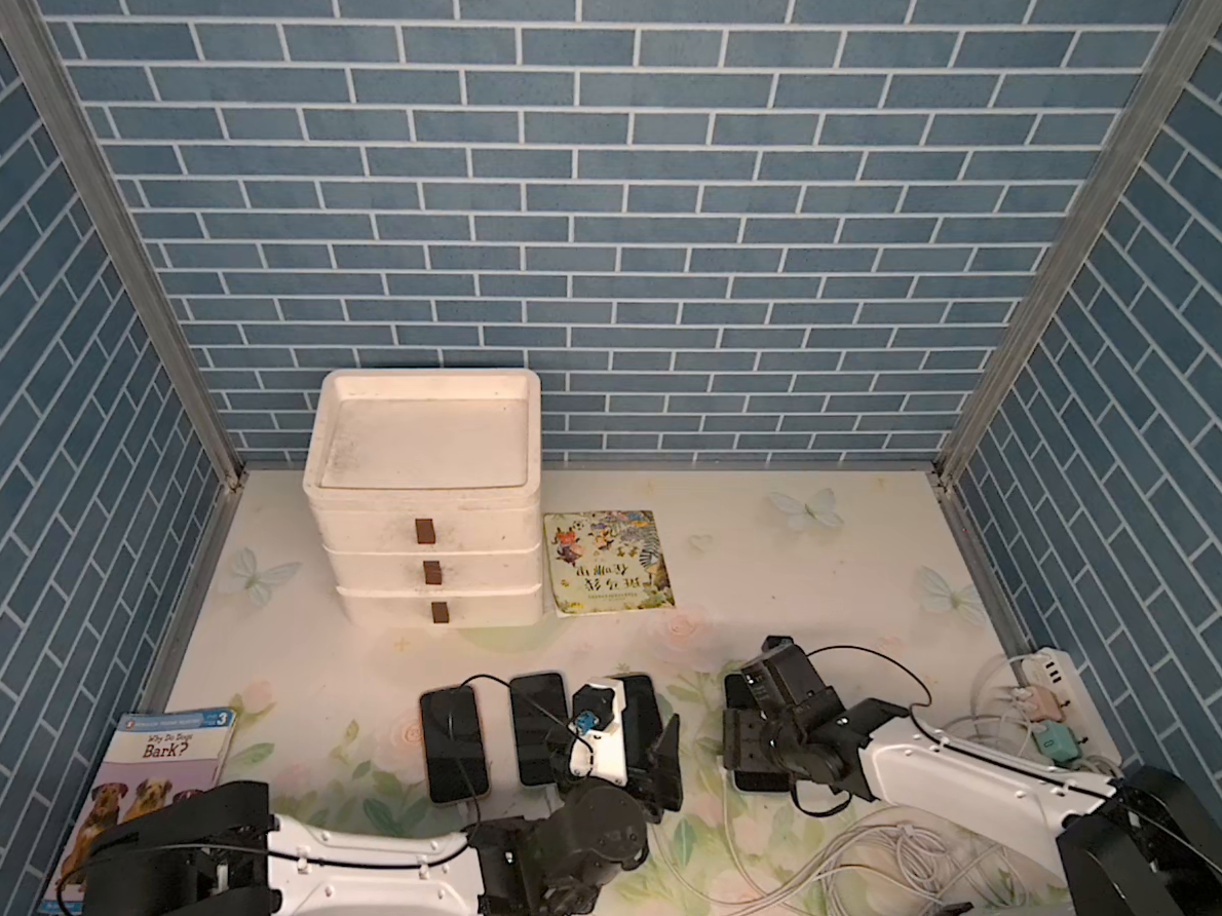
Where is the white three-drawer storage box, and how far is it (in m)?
(423, 488), 0.864 m
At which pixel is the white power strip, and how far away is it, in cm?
(1055, 670), 98.0 cm
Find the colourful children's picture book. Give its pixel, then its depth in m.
(605, 561), 1.112 m
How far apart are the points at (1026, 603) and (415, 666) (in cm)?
87.1
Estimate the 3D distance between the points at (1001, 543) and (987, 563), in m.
0.05
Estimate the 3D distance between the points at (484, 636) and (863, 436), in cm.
69.4
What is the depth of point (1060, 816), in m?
0.47
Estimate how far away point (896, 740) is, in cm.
61.2
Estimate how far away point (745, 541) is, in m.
1.15
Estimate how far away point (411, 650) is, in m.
1.01
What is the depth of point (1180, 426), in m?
0.82
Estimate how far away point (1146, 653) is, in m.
0.87
